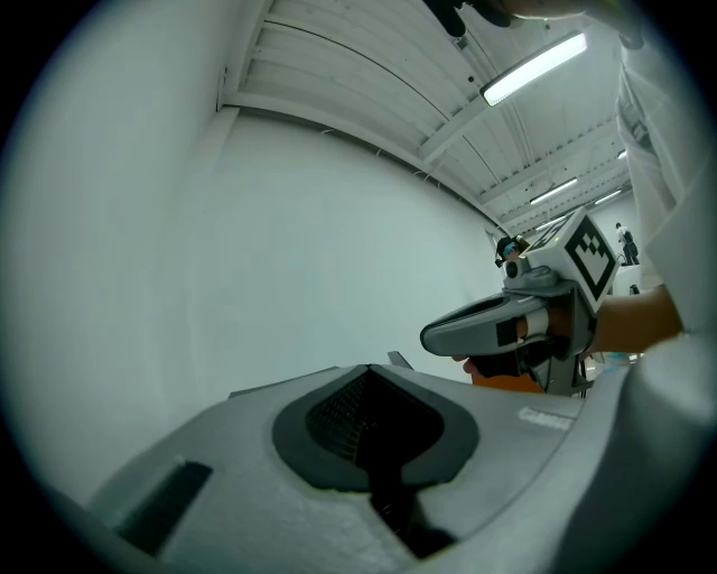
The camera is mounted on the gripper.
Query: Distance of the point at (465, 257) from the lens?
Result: 166 cm.
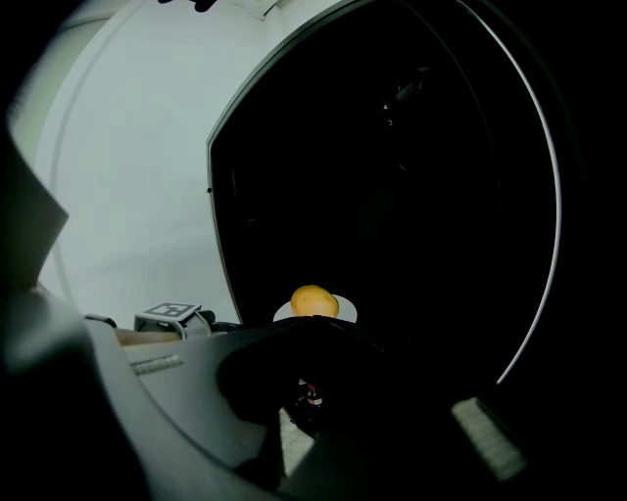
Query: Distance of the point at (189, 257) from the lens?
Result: 24 cm.
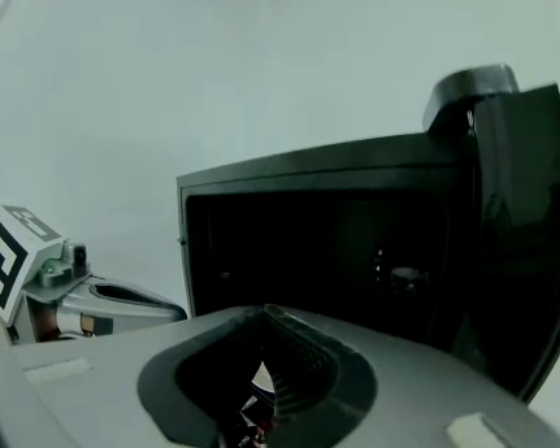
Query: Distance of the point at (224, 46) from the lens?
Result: 57 cm.
